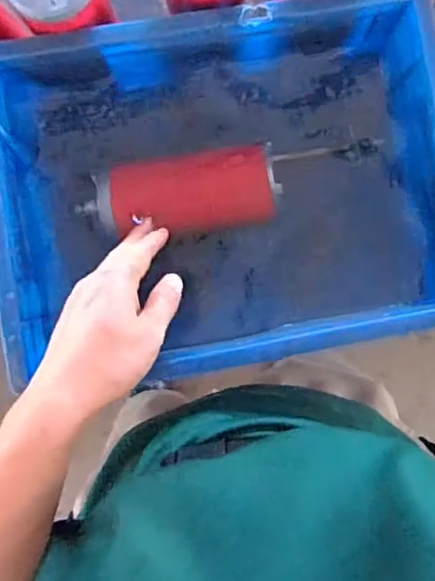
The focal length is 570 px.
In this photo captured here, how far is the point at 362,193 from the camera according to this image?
1.790ft

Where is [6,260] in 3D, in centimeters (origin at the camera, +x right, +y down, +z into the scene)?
(-17.0, -2.8, 48.3)

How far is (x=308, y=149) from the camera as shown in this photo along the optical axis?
524 millimetres

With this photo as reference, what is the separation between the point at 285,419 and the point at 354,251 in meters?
0.184

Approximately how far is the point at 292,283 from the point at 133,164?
188 millimetres

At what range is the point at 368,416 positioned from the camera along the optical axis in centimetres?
54.5

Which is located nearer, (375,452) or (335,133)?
(375,452)

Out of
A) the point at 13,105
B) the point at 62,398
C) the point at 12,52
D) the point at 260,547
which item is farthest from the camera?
the point at 13,105

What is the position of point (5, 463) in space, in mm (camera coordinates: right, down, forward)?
(-128, 103, 376)

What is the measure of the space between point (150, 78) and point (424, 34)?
24.7 cm

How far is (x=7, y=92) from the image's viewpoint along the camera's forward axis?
0.502 m

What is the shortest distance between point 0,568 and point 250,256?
0.304 metres

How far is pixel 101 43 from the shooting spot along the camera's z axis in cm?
47.9

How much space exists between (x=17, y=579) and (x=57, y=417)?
0.097 m

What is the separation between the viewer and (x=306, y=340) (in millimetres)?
475

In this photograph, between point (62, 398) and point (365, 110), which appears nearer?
point (62, 398)

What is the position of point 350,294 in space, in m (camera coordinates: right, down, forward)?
(0.133, 0.001, 0.554)

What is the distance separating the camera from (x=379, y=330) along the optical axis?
0.473 metres

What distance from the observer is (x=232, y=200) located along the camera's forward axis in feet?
1.740

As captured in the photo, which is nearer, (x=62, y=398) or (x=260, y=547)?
(x=260, y=547)

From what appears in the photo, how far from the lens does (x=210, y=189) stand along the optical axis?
21.00 inches

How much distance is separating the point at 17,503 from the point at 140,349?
119 millimetres

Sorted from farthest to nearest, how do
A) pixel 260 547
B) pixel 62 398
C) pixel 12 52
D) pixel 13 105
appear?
pixel 13 105 > pixel 12 52 > pixel 62 398 > pixel 260 547
